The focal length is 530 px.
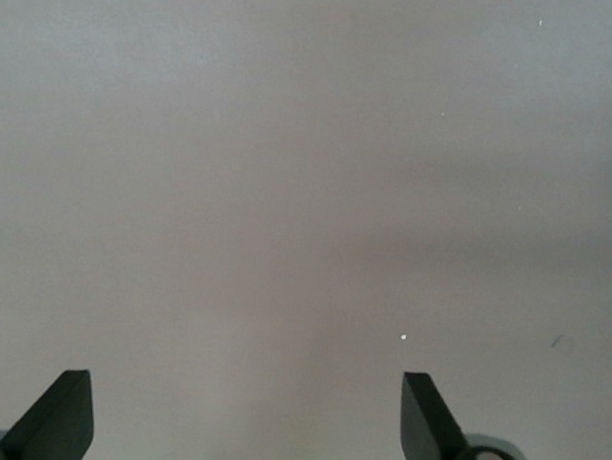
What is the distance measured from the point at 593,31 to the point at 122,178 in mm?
559

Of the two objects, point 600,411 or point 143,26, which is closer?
point 143,26

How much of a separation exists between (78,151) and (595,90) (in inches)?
23.58

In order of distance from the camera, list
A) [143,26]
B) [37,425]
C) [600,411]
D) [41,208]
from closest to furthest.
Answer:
1. [37,425]
2. [143,26]
3. [41,208]
4. [600,411]

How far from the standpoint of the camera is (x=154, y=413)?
0.696m

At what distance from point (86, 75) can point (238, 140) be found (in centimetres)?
19.1

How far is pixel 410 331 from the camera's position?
66.7 centimetres

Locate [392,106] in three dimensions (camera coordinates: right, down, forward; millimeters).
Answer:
(98, -141, 598)

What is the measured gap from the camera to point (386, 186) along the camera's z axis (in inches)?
24.47

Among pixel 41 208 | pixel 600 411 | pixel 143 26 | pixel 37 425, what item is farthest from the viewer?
pixel 600 411

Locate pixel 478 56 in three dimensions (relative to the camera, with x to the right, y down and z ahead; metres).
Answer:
(0.192, -0.194, 0.585)

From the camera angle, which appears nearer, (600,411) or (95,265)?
(95,265)

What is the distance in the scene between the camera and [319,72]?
0.587 m

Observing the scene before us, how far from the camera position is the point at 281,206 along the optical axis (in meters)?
0.627

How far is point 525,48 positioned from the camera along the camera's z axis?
583mm

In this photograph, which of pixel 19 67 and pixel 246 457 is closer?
pixel 19 67

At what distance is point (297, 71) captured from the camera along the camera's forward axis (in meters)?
0.587

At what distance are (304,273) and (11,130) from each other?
1.282 ft

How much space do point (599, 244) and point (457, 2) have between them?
330 millimetres

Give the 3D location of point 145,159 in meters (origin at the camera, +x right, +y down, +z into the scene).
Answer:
(-0.190, -0.084, 0.611)

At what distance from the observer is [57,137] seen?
604 millimetres

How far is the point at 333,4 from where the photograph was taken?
1.867ft

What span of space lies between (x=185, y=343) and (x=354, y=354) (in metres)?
0.216
